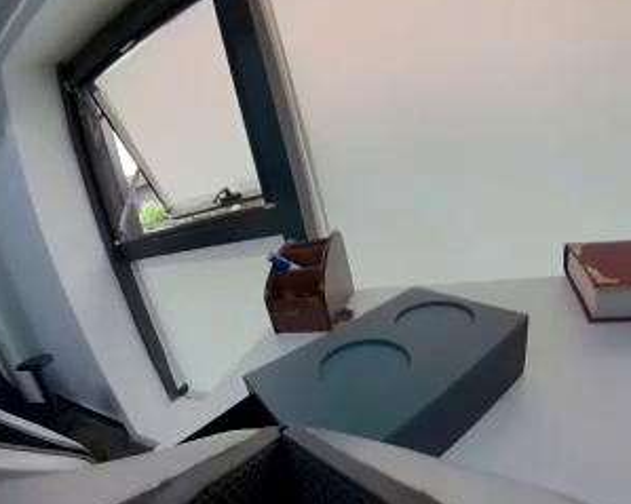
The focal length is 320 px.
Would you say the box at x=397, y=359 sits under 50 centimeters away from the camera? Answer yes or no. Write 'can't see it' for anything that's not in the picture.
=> Yes
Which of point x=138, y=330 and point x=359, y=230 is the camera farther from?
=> Point x=138, y=330
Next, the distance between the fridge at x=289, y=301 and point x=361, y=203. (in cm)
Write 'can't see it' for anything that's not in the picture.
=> can't see it
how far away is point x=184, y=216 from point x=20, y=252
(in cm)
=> 80.7 centimeters
